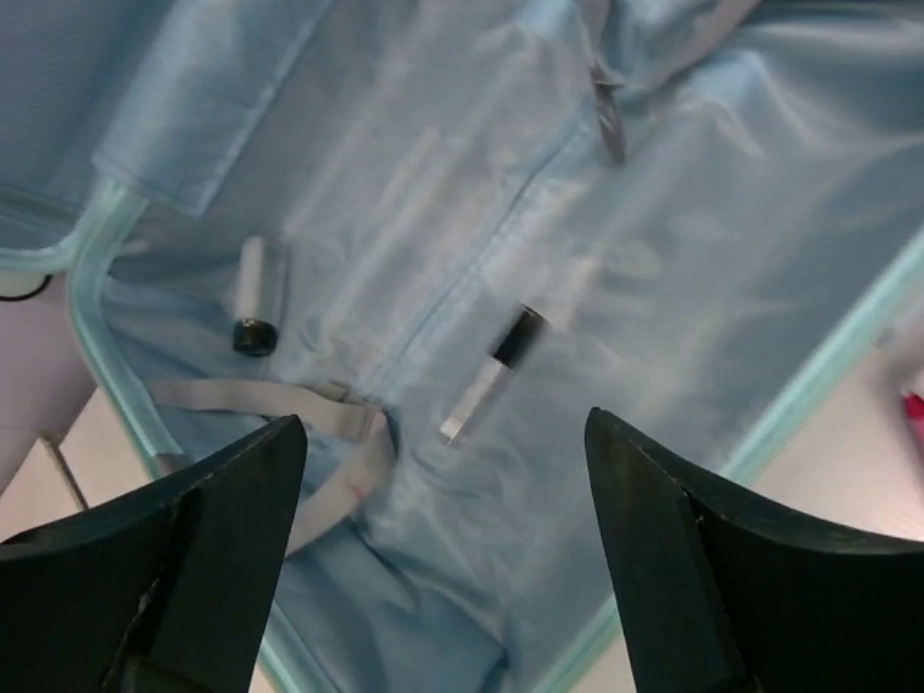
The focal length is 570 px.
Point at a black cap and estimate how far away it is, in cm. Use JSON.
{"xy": [524, 331], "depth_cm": 34.0}
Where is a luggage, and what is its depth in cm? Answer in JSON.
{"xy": [679, 176], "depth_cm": 31.4}
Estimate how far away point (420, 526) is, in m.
0.333
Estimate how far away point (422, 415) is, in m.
0.358
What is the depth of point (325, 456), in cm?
37.1
